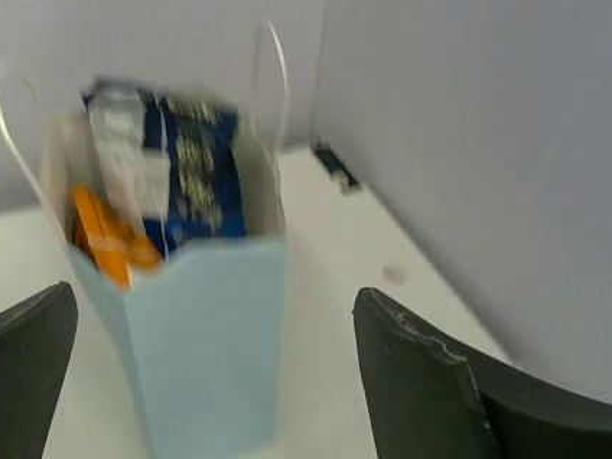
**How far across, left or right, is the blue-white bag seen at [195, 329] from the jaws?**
Taken left-right from the claw, the blue-white bag seen at [195, 329] is located 0.02m left.

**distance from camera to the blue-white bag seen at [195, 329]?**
The distance from the camera to the blue-white bag seen at [195, 329] is 0.37m.

